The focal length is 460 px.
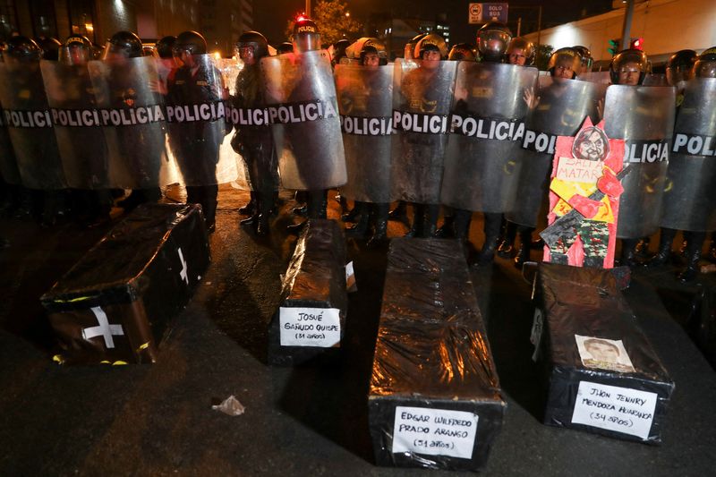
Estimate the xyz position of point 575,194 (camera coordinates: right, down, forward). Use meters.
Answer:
(1.78, -0.36, 3.79)

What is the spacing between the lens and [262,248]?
514cm

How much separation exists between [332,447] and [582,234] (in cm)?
270

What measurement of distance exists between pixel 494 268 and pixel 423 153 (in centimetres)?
136

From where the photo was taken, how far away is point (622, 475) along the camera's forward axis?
2271 mm

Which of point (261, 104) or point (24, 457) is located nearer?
point (24, 457)

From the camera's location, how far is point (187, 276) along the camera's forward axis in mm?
3852

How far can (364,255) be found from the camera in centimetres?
495

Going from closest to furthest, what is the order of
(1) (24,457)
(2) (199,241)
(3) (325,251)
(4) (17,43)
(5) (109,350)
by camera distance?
(1) (24,457) < (5) (109,350) < (3) (325,251) < (2) (199,241) < (4) (17,43)

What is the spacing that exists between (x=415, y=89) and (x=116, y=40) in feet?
11.0

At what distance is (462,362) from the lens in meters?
2.33

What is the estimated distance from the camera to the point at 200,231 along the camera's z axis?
4.28 m

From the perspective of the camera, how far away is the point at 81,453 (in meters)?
2.35

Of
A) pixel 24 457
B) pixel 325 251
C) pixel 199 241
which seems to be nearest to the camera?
pixel 24 457

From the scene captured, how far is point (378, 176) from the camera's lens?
493 centimetres

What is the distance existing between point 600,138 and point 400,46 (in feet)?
160

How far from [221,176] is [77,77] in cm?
182

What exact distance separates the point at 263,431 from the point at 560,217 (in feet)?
9.33

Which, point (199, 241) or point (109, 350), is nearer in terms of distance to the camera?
point (109, 350)

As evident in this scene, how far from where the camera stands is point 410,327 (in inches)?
104

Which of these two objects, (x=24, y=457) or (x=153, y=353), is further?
(x=153, y=353)

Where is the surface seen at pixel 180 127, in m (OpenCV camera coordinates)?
(-1.98, -1.24, 5.17)

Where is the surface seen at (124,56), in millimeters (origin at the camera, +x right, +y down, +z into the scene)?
(-2546, -1984, 5070)
